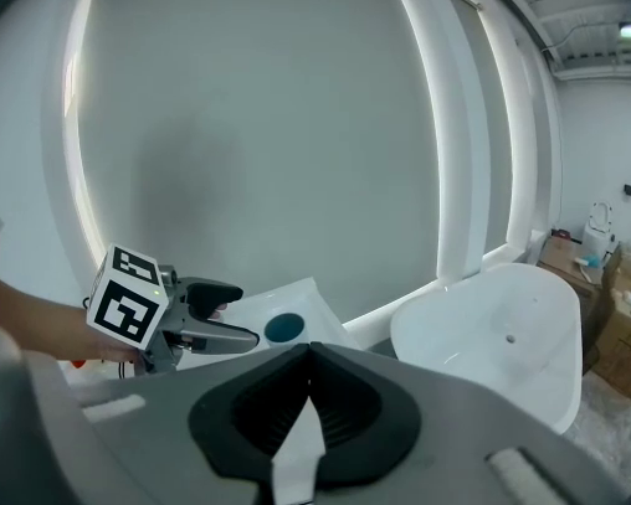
Along the camera's viewing axis, the spot at (309, 132) is 58.2cm out.
From the lens, the spot at (461, 362) is about 73.5cm away.
A string stretched from the spot at (230, 226) to the spot at (323, 97) would measure 56.5cm.
The spot at (260, 210) appears at a camera distance of 61.4cm.
